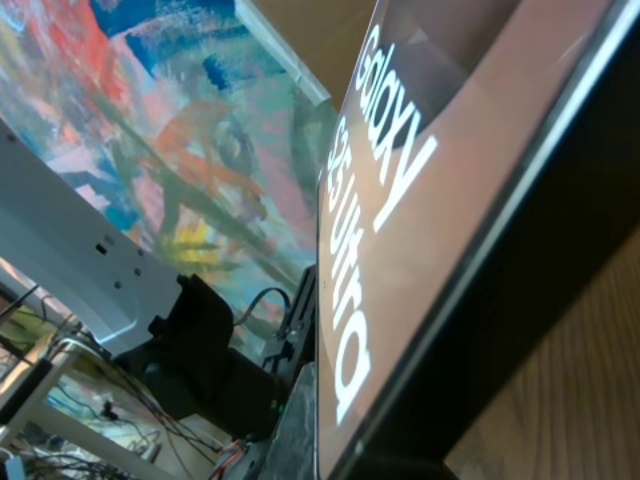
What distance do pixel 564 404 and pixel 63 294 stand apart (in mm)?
314

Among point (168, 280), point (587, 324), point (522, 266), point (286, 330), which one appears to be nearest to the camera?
point (522, 266)

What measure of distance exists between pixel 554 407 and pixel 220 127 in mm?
851

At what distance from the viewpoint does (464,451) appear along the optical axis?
0.27 metres

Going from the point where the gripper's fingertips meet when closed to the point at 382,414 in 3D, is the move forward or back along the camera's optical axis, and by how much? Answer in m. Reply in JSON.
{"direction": "back", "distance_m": 0.038}

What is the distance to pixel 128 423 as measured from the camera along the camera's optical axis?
256.6 cm

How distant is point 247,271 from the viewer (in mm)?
1262

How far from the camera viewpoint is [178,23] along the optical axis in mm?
812

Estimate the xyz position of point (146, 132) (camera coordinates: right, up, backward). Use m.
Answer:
(-0.408, 0.252, -1.020)

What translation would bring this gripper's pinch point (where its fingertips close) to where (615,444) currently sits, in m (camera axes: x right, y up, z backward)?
(0.151, -0.071, -0.123)

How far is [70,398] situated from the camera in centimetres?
257.3

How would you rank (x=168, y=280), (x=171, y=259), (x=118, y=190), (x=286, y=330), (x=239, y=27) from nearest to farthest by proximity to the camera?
1. (x=168, y=280)
2. (x=286, y=330)
3. (x=239, y=27)
4. (x=118, y=190)
5. (x=171, y=259)

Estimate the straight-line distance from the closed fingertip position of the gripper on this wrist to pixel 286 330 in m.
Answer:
0.39

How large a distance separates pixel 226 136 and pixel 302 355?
0.66 metres

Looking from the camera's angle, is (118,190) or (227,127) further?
(118,190)

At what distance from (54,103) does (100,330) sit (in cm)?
98.2

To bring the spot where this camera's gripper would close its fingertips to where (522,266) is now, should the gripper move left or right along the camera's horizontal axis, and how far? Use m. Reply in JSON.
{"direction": "right", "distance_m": 0.021}

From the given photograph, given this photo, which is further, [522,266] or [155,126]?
[155,126]

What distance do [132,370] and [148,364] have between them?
0.01m

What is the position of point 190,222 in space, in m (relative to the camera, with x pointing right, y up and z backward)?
(-0.355, 0.049, -1.194)

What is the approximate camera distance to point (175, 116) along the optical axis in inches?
37.88

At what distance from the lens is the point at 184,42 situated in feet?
2.73

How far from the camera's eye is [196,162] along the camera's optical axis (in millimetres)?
1034

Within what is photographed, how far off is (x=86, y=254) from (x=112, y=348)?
6.9 centimetres

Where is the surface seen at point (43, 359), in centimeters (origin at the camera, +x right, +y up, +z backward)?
(-83.9, -36.2, -132.2)

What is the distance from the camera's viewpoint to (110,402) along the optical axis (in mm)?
2479

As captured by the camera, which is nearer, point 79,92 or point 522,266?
point 522,266
